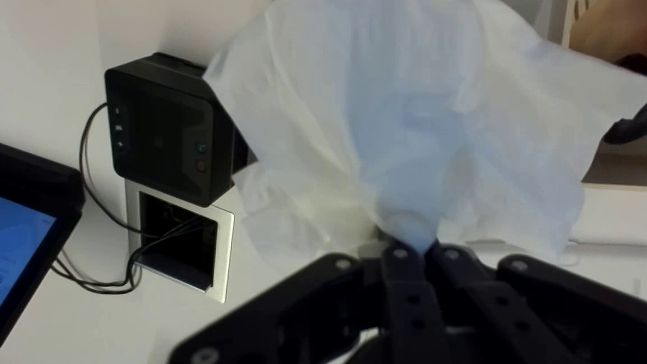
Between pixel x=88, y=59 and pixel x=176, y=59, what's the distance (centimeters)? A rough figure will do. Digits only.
12
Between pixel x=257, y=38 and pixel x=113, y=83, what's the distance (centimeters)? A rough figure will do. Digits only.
30
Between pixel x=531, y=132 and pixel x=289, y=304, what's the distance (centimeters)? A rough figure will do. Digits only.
11
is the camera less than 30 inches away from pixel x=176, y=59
Yep.
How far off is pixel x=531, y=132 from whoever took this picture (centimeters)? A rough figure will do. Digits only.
15
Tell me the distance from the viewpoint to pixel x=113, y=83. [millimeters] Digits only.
384
